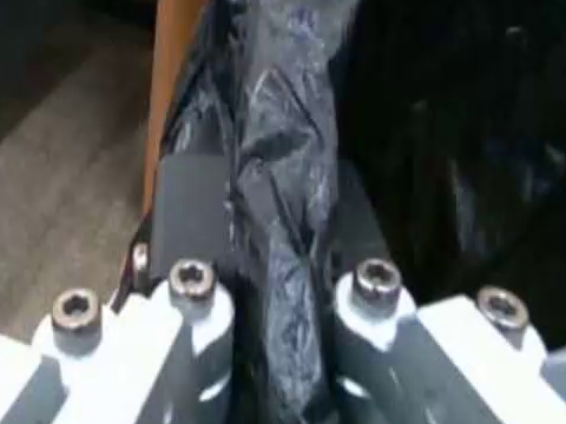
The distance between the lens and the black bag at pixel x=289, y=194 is 100 millimeters.
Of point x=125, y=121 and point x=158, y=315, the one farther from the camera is point x=125, y=121.
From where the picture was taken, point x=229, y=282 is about 101 millimeters away.
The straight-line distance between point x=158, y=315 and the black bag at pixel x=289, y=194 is 28 millimeters.
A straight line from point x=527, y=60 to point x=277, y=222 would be 132 millimeters long.
